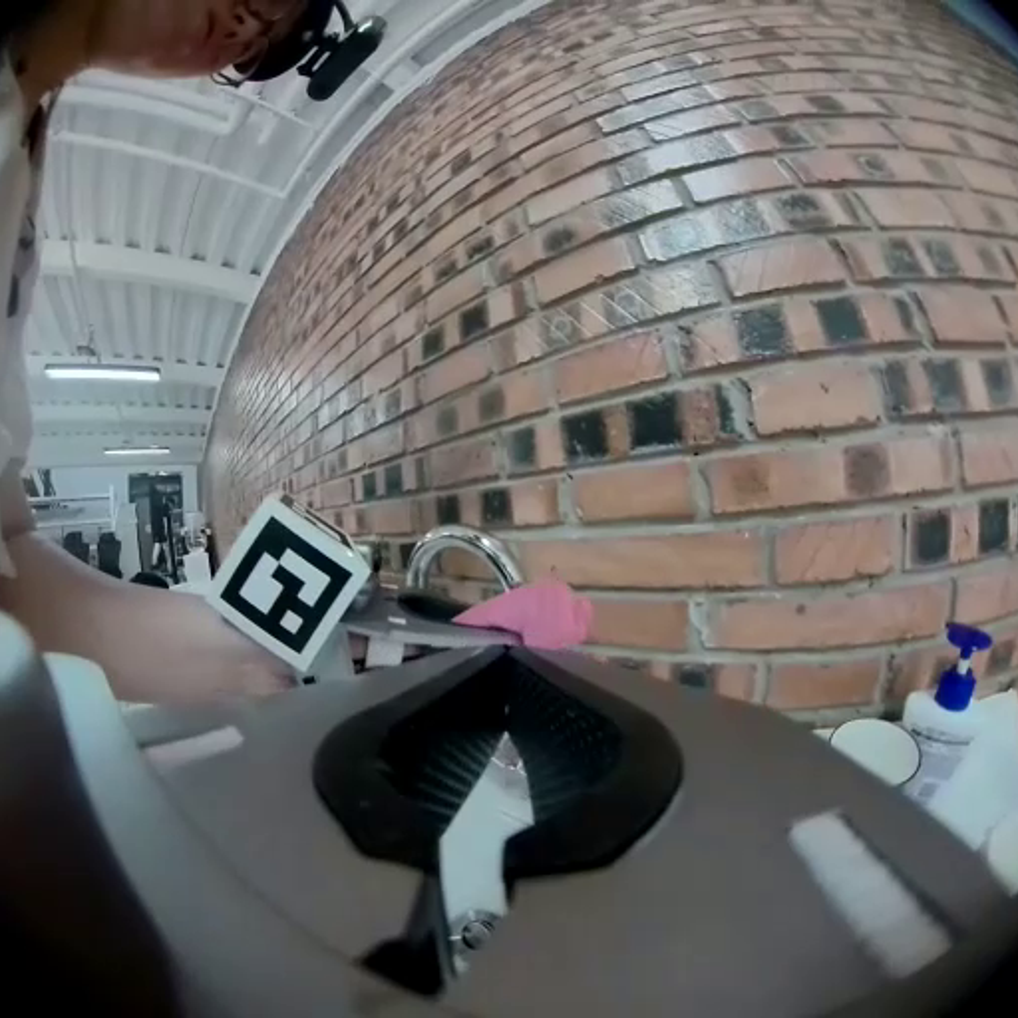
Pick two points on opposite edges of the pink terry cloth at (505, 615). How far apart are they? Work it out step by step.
Actual size ≈ 9.5 cm
Edges: (460, 615), (591, 615)
Size in the image = 591 - 460 = 131 px
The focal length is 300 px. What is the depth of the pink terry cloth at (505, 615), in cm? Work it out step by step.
Distance = focal length · actual size / size in the image = 300 · 9.5 / 131 = 21.8 cm
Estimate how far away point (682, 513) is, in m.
0.24
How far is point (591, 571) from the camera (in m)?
0.29
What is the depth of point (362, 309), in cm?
51.2
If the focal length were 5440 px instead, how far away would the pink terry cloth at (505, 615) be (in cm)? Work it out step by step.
Distance = focal length · actual size / size in the image = 5440 · 9.5 / 131 = 394.5 cm
